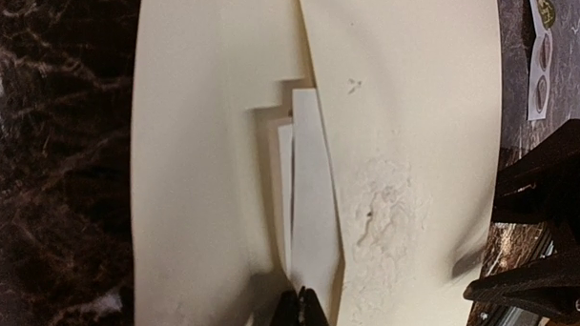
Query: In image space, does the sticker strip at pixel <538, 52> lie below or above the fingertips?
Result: above
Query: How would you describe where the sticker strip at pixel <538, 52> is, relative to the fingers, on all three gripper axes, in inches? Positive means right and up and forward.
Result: 7.5, 2.3, 5.8
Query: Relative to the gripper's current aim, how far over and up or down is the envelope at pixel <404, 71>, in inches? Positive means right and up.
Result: 1.4, 2.4
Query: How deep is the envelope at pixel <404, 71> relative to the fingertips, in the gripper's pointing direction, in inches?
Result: 1.6
